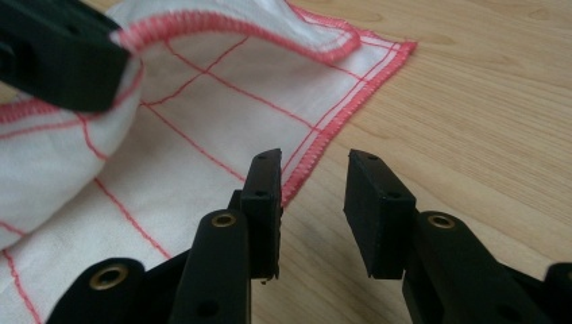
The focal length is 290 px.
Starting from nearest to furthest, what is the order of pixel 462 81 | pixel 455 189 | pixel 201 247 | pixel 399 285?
pixel 201 247 → pixel 399 285 → pixel 455 189 → pixel 462 81

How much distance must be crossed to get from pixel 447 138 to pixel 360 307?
9.4 centimetres

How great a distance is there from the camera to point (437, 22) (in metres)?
0.20

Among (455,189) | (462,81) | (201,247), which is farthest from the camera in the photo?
(462,81)

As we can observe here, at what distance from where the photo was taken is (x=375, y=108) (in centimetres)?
16.2

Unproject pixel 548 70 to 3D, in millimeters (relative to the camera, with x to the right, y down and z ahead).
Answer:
(154, -53, 171)

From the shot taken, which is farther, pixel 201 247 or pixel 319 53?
pixel 319 53

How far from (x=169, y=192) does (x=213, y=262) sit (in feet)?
0.31

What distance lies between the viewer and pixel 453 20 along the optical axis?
200 millimetres

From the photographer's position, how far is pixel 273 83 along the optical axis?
0.18 meters

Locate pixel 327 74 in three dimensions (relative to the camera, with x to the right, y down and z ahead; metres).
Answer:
(0.025, -0.053, 0.178)

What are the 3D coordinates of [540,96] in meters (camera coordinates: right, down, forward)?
(0.141, -0.036, 0.161)

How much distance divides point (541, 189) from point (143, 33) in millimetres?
171

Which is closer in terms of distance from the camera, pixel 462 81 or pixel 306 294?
pixel 306 294

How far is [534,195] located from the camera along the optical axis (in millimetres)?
131

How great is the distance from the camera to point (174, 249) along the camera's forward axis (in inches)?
4.96

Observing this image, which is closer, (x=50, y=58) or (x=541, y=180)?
(x=50, y=58)

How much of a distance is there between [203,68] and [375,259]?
0.16 metres

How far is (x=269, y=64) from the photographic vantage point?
0.613 feet

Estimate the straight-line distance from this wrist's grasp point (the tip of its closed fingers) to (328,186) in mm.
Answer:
29

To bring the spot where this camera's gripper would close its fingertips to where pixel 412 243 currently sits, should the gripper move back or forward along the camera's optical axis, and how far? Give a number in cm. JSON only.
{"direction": "back", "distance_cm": 4.3}

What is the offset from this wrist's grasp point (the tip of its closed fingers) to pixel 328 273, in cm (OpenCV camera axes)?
(0.9, 3.8, 0.6)

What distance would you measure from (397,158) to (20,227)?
171 mm

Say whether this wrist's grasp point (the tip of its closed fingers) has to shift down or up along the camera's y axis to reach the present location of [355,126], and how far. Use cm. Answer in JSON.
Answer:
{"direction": "up", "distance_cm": 2.5}

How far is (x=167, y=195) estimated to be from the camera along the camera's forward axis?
141 millimetres

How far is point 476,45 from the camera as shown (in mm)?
186

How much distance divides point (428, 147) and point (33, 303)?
18.7 cm
